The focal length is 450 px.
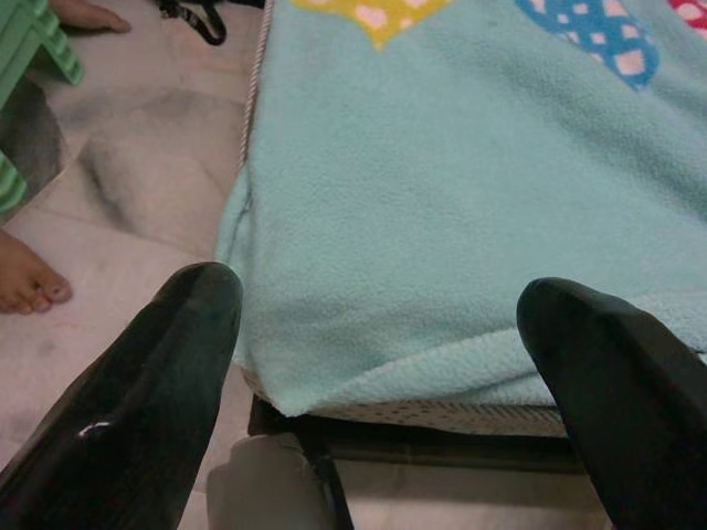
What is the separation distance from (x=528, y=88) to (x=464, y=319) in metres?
0.169

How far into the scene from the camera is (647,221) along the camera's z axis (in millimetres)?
242

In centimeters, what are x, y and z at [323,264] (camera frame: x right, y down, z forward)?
(-1.7, 0.1, 20.8)

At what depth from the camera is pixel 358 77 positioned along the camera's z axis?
262 mm

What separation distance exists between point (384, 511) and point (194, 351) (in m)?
0.565

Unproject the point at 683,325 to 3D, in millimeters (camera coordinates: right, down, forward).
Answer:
(150, 29, 208)

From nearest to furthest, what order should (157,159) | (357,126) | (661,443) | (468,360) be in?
(661,443)
(468,360)
(357,126)
(157,159)

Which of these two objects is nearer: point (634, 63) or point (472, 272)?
point (472, 272)

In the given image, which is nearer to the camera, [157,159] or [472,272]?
[472,272]

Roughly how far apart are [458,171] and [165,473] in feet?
0.693

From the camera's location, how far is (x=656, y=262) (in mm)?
224

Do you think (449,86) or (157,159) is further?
(157,159)

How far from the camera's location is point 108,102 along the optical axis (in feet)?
2.615

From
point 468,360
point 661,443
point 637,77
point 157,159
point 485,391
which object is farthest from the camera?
point 157,159

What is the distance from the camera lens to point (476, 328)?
0.200 m

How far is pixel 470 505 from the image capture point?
1.881 feet

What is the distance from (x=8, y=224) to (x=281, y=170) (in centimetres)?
66.3

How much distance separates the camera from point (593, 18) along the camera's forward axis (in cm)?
33.6

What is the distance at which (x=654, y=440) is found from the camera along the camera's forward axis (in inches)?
2.46

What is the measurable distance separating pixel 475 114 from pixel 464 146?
0.093 feet

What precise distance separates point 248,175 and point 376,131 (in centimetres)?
7.4

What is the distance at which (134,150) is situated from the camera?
0.760 metres

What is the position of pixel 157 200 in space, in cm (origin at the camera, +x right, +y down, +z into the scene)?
(-32.6, -10.1, 72.2)
